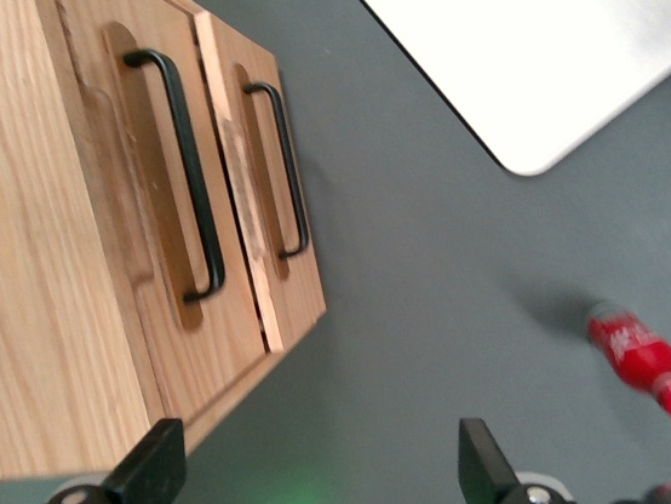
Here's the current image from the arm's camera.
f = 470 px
Q1. Depth estimate for the point at 359,85, please. [mm] A rough figure will do.
A1. Depth: 541 millimetres.

Q2. Along the viewing direction, how far away is the point at 91,378 (mm)? A rough figure will do.
A2. Roughly 280 millimetres.

Q3. Depth estimate for the point at 298,218, please. [mm] A rough figure will do.
A3. 445 millimetres.

Q4. Report the depth value at the point at 394,269. [mm] A rough figure will do.
A4. 567 millimetres or so.

